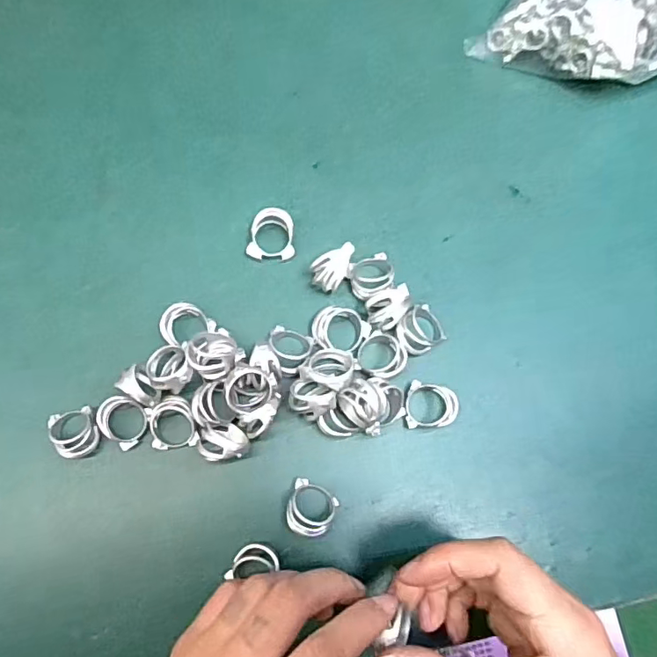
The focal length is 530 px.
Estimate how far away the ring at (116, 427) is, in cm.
26.1
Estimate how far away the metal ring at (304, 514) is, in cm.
25.1
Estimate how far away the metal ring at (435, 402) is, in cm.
25.6
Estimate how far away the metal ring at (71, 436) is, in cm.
26.4
